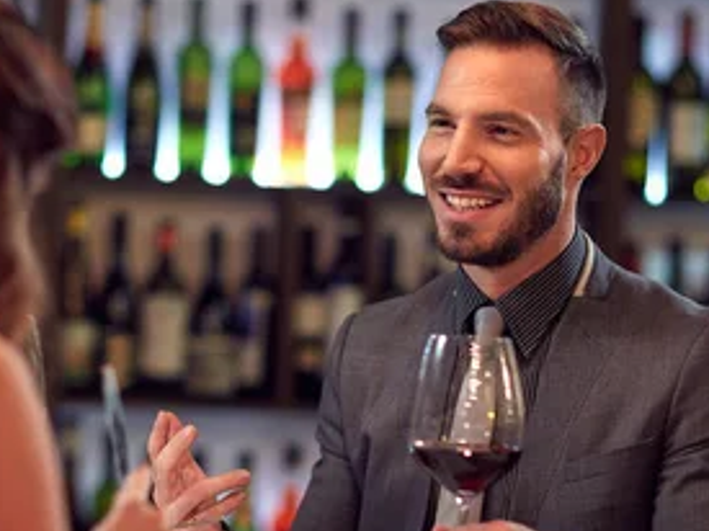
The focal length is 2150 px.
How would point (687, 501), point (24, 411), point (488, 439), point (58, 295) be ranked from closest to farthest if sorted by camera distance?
point (24, 411) → point (488, 439) → point (687, 501) → point (58, 295)

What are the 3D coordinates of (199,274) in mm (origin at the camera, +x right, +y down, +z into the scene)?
(-309, 18, 4283)

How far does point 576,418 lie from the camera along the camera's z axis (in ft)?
7.55

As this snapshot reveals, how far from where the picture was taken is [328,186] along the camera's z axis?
4.15 m

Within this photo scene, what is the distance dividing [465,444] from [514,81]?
750mm

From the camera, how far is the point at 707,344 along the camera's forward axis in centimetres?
232

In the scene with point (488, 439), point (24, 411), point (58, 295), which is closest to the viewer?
point (24, 411)

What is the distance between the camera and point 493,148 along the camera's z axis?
7.89 ft

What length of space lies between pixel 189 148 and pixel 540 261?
6.14ft

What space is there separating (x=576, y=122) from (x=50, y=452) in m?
1.29

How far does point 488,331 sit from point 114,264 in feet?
6.26

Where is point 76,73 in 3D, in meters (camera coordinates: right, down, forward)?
(-0.54, -0.37, 4.17)

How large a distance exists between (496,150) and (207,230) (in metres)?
1.95

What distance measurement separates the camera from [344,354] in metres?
2.58

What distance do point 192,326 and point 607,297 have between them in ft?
6.37

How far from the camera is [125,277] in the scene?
4.20 meters

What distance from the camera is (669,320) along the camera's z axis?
235 centimetres

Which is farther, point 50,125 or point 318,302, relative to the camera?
point 318,302

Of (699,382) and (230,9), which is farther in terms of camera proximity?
(230,9)

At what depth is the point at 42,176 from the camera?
1416 millimetres

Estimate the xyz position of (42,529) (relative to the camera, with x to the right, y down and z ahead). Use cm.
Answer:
(-18, 16, 126)

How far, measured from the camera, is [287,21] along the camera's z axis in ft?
14.3

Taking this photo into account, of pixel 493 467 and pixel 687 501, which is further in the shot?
pixel 687 501
